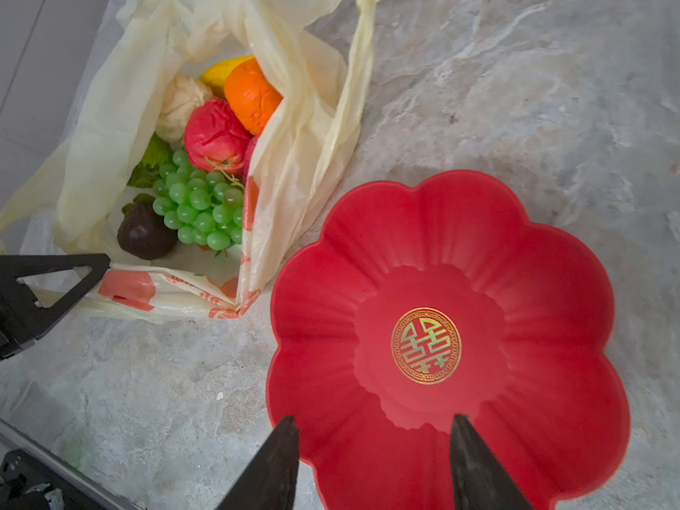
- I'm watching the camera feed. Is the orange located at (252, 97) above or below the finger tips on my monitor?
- above
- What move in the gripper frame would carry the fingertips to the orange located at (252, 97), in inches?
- 4.8 in to the left, 3.3 in up and 10.6 in forward
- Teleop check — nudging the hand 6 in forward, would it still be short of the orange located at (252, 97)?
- yes
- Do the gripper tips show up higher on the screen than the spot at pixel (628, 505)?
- yes
